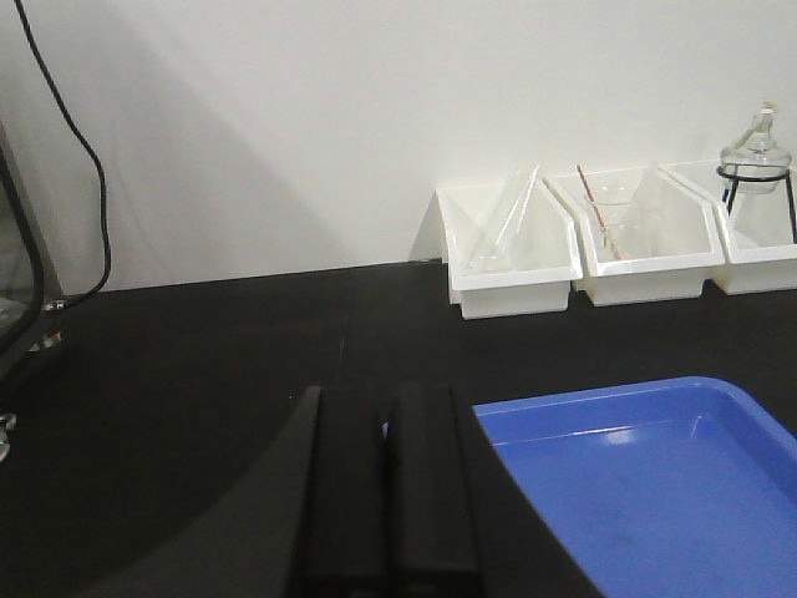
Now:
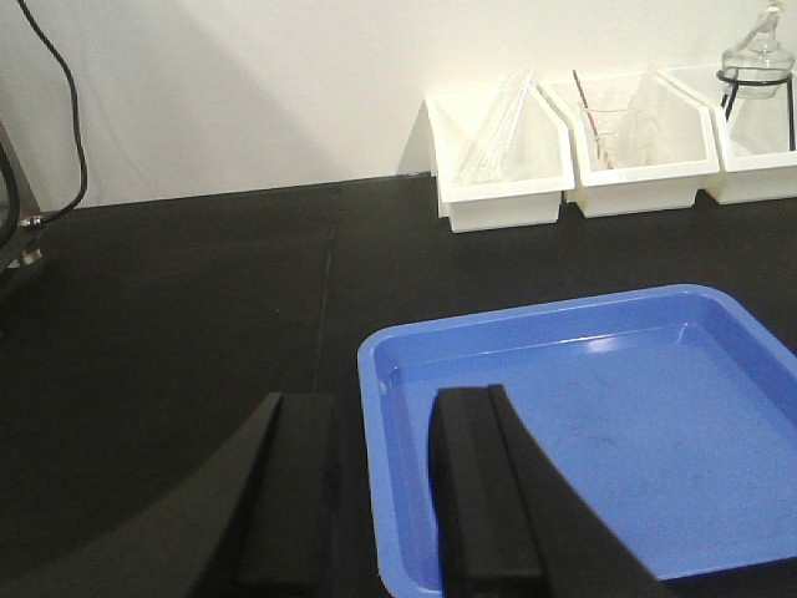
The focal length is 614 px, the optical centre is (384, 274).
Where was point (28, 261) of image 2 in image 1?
[48, 344]
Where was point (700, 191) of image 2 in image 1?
[707, 281]
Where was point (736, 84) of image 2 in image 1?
[736, 179]
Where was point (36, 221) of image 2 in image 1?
[59, 305]
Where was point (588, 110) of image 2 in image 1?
[593, 203]
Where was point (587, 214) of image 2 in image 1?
[596, 303]
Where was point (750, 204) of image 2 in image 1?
[757, 295]
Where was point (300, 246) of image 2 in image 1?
[314, 331]
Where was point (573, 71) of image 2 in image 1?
[577, 166]
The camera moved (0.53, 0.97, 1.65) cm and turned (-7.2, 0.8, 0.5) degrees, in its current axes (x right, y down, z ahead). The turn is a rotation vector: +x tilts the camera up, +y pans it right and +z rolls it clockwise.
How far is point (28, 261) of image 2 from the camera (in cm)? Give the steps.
Match in image 1: (48, 344)
Lens distortion: small
Corrected for the turn = (48, 344) rotated by (7.2, -0.8, -0.5) degrees = (39, 270)
Parallax in x = 39 - 28 = 11 px
Pixels from centre = 39 - 384 = -345 px
Depth = (focal length * move right - pixels from centre * move ahead) / parallax = (614 * 0.53 - (-345) * 1.65) / 11 = (325.42 - (-569.25)) / 11 = 894.67 / 11 = 81.3 cm
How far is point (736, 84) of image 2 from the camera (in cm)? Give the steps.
Match in image 1: (736, 179)
Lens distortion: small
Corrected for the turn = (736, 179) rotated by (7.2, -0.8, -0.5) degrees = (733, 96)
Parallax in y = 96 - 84 = 12 px
Pixels from centre = 96 - 274 = -178 px
Depth = (focal length * move down - pixels from centre * move ahead) / parallax = (614 * 0.97 - (-178) * 1.65) / 12 = (595.58 - (-293.7)) / 12 = 889.28 / 12 = 74.1 cm
